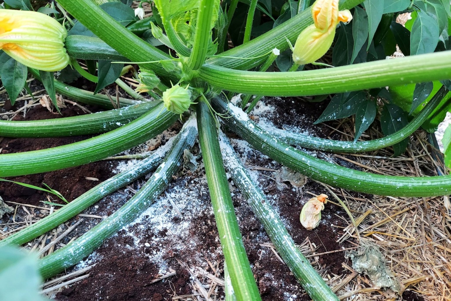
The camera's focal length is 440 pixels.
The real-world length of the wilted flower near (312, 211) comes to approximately 6.7 centimeters.
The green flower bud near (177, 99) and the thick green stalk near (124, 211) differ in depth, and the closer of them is the green flower bud.
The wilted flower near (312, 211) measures 3.6 centimeters across.
